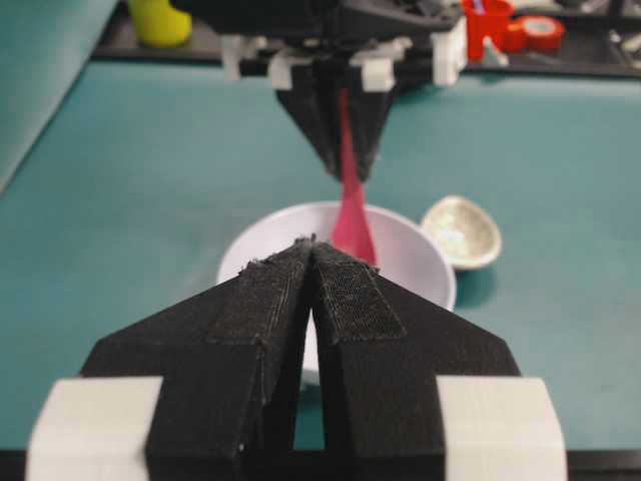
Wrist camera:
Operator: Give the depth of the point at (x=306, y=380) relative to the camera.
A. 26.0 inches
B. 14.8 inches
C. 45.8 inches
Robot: B
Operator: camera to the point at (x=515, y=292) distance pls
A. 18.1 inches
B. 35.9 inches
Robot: A
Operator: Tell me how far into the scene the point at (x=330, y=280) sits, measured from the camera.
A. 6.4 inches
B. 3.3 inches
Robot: B
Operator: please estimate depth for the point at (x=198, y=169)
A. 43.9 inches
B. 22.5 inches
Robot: B
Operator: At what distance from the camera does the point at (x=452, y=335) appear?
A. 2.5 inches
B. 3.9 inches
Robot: A
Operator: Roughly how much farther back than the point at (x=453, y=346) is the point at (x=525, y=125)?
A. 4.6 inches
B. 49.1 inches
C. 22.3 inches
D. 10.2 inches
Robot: C
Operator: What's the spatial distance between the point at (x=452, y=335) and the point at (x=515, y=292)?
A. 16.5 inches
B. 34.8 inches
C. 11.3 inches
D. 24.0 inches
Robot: A
